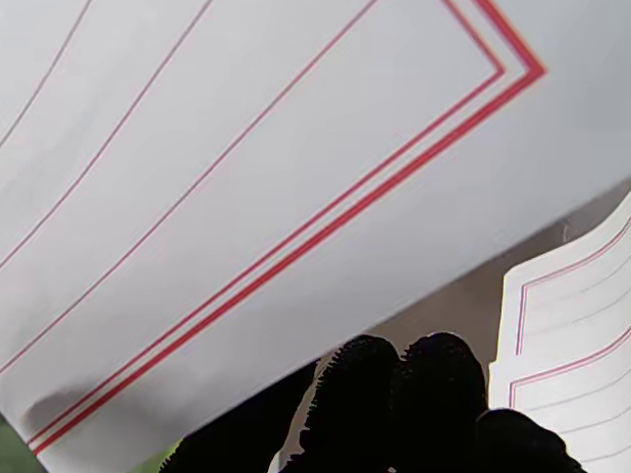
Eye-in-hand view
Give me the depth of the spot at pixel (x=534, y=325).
about 30.1 centimeters
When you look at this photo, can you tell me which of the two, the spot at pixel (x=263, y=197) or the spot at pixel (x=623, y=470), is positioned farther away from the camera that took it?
the spot at pixel (x=623, y=470)
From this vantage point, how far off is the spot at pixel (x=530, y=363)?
about 28.9 centimeters
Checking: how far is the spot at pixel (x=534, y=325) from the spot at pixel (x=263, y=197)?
about 23.7 centimeters
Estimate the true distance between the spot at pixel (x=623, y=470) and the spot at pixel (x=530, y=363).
about 7.3 centimeters
